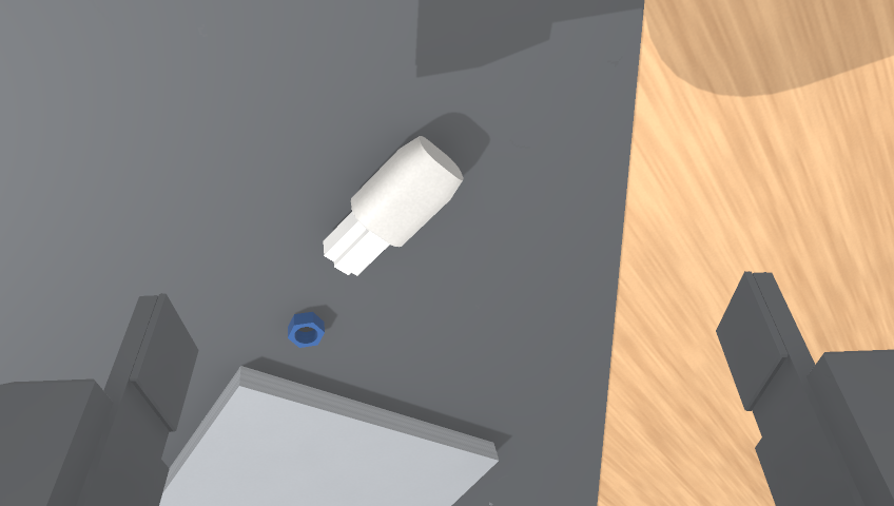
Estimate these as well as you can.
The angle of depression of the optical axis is 51°.
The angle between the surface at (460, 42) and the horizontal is 0°.
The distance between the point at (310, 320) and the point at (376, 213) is 4.8 cm.
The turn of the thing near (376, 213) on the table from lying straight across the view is 45°.
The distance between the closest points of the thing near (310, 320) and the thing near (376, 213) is 2.4 cm.
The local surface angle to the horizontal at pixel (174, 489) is 1°.
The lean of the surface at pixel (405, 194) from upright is 87°.
